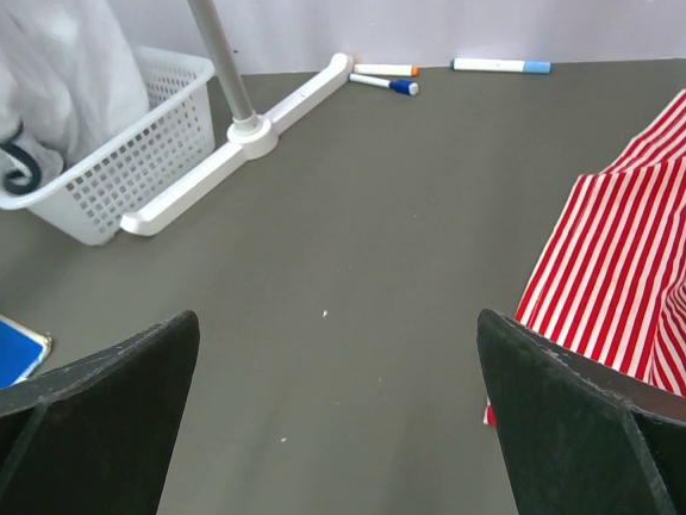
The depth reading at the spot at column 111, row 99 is 558 mm.
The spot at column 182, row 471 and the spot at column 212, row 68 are 405 mm apart.
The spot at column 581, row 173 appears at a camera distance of 429 mm.
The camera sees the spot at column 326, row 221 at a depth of 464 mm.
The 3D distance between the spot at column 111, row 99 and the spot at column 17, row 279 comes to 233 mm.
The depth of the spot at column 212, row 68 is 513 mm.
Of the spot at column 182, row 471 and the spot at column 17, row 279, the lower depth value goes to the spot at column 182, row 471.
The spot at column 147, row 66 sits 606 mm from the camera.
